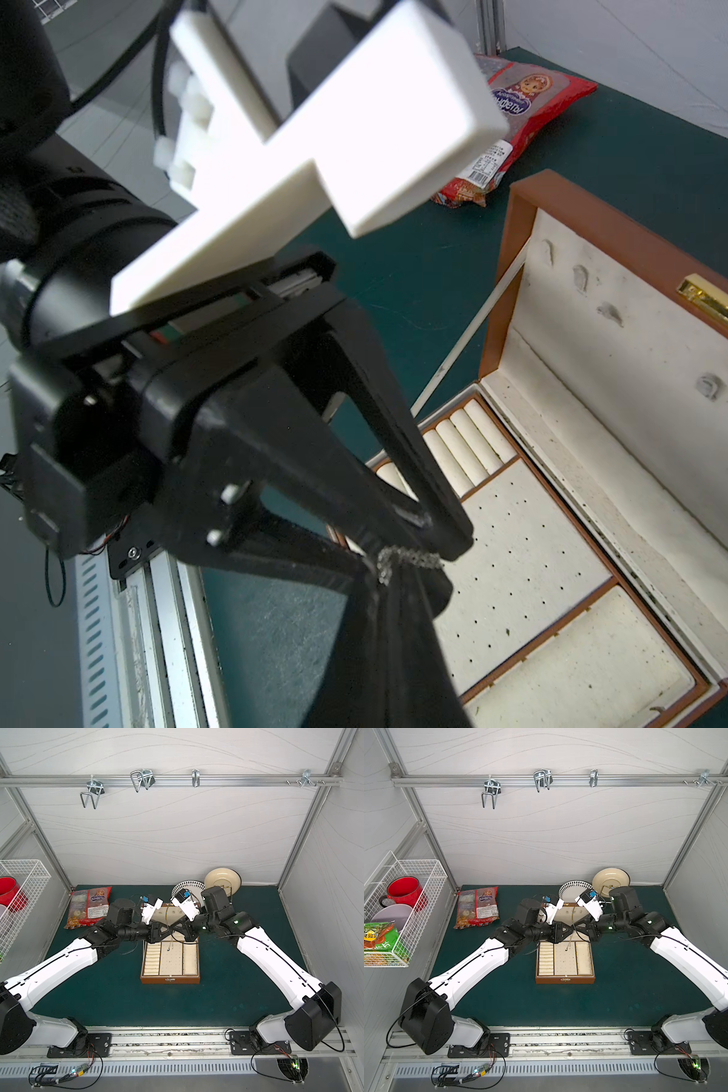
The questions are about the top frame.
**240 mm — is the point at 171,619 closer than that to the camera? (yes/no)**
No

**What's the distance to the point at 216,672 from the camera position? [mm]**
Estimated at 377 mm.

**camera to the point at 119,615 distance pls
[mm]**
About 427 mm.

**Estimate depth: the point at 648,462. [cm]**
25.4 cm, roughly.

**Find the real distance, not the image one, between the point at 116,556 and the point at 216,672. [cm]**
Roughly 16.3 cm.

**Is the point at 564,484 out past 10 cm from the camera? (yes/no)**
Yes

